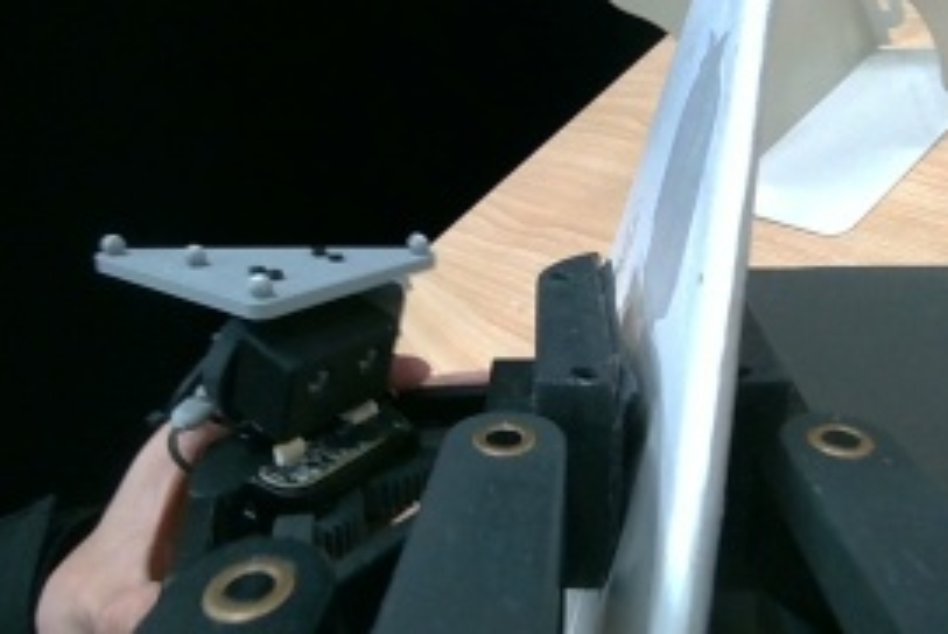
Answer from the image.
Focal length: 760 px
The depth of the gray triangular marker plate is 7.8 in.
